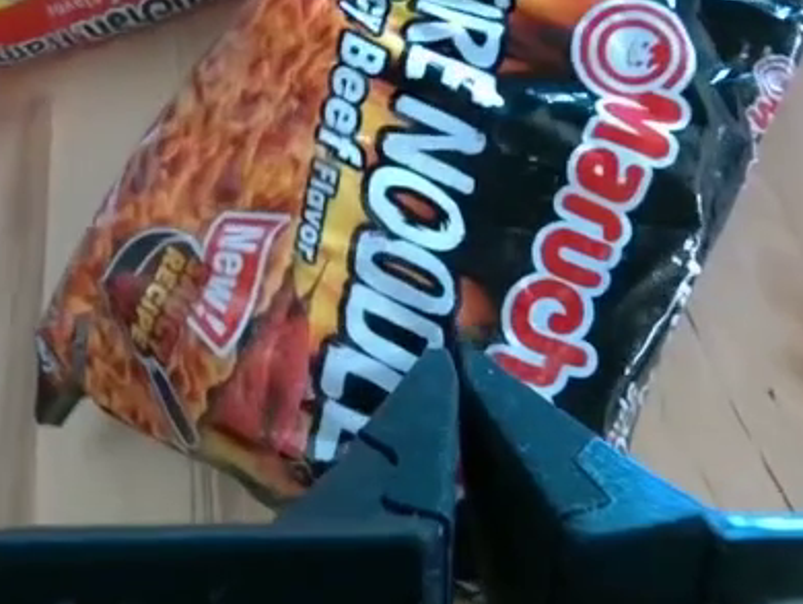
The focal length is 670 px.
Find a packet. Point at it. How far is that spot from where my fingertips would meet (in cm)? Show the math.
Where the fingertips would meet: at (466, 381), depth ~ 10.9 cm
Packet: at (437, 168), depth ~ 11.7 cm
Ahead = object depth - fingertip depth = 11.7 - 10.9 = 0.8 cm
Right of the fingertips ~ -0.4 cm
Down from the fingertips ~ -3.6 cm
Distance = sqrt(ahead**2 + right**2 + down**2) = sqrt(0.8**2 + (-0.4)**2 + (-3.6)**2) = 3.7 cm
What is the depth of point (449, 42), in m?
0.124
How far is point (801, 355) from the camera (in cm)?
13.2
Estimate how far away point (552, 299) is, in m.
0.110
